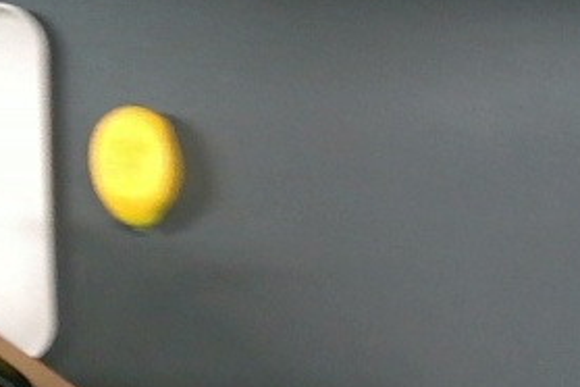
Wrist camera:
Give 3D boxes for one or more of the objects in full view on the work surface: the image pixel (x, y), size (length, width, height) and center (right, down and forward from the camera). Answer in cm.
1. yellow lemon: [136, 155], [8.4, 5.9, 4.2], [-10.4, -1.9, 59.7] cm

